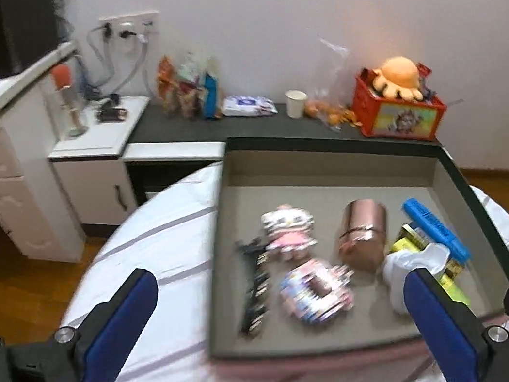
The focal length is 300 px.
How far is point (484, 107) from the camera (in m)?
1.268
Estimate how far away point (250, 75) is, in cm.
111.0
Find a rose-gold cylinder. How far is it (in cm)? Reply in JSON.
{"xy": [364, 223], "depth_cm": 26.5}
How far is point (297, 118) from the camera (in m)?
1.122
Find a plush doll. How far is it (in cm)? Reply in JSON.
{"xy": [396, 79], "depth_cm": 97.5}
